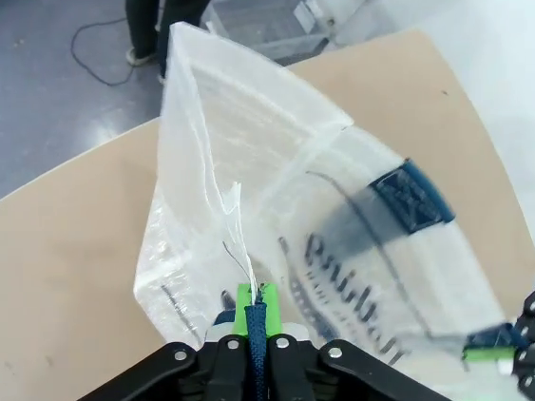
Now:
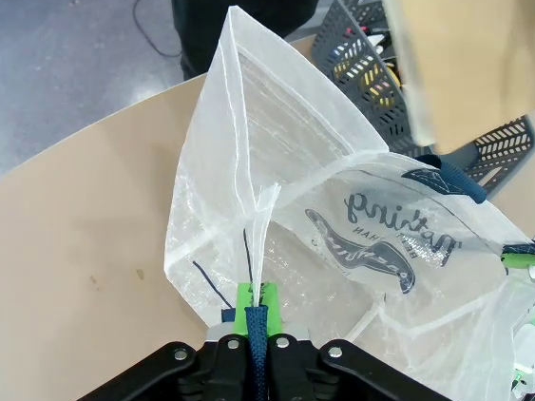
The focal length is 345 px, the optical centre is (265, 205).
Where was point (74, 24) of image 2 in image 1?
[18, 63]
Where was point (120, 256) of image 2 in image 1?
[29, 341]
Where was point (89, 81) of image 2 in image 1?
[32, 124]
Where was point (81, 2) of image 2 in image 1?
[25, 40]
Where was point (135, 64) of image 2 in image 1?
[77, 105]
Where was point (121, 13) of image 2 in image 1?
[63, 51]
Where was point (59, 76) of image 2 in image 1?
[3, 119]
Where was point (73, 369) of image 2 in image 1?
out of view
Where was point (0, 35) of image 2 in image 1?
out of view
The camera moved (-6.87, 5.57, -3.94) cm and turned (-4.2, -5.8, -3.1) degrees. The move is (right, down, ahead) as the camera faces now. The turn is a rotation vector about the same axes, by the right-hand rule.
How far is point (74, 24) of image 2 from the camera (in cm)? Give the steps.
In image 1: (18, 63)
Lens distortion: too large to triangulate
Depth by eye ≈ 122.6 cm
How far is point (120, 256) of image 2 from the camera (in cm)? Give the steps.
In image 1: (29, 341)
Lens distortion: too large to triangulate
Depth by eye ≈ 37.3 cm
